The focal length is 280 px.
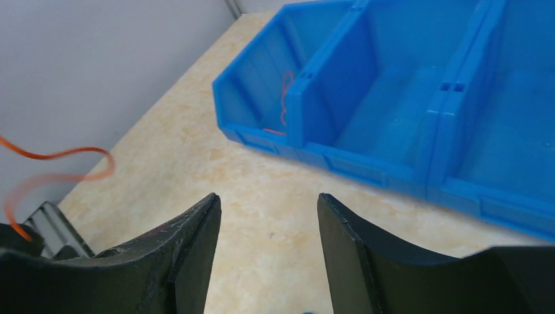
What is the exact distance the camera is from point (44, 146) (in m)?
0.608

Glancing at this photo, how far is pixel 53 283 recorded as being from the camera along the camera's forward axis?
0.041m

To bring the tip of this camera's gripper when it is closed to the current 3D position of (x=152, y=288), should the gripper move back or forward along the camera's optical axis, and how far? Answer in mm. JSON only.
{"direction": "back", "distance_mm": 84}

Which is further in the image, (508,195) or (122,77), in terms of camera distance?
(122,77)

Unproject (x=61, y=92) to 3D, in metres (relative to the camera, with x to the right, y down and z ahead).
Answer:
(-0.471, -0.144, 0.608)

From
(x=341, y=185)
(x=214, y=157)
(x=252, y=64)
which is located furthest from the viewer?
(x=214, y=157)

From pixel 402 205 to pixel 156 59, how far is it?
0.702 m

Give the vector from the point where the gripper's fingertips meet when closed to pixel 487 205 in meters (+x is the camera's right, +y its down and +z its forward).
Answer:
(0.177, 0.018, 0.081)

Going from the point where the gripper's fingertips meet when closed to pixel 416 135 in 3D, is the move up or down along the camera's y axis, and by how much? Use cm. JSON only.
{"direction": "up", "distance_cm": 4.9}

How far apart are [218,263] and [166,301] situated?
0.984 feet

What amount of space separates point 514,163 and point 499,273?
1.079ft

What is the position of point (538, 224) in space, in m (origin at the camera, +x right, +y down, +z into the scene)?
(0.201, 0.051, 0.216)

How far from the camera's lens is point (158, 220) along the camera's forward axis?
45.0cm

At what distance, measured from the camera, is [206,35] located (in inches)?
32.77

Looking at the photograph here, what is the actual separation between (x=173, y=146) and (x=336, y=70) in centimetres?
36.0

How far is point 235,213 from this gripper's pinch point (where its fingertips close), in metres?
0.258

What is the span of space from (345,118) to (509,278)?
37.9 cm

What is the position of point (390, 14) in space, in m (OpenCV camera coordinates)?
(0.153, -0.195, 0.380)

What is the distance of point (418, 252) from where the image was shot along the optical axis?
0.072m

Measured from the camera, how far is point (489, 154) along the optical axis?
0.299 meters

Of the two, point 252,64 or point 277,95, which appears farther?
point 277,95

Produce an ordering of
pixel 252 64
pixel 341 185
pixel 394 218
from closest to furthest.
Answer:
1. pixel 394 218
2. pixel 341 185
3. pixel 252 64

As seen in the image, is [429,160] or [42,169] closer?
[429,160]

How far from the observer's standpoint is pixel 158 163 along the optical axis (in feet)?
1.795

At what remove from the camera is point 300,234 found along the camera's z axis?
33.5cm

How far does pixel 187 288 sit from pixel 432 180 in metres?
0.230

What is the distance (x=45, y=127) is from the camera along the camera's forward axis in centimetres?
60.1
